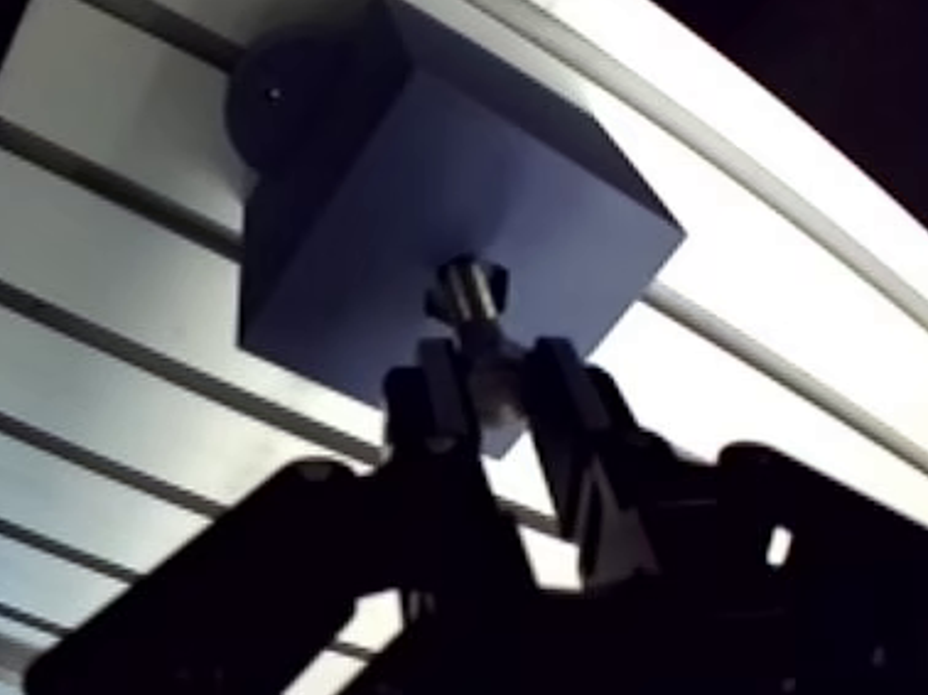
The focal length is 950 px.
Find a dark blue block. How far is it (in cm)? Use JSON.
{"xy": [428, 160], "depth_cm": 18.9}
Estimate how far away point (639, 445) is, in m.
0.134
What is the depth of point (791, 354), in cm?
31.0
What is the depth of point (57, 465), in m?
0.318
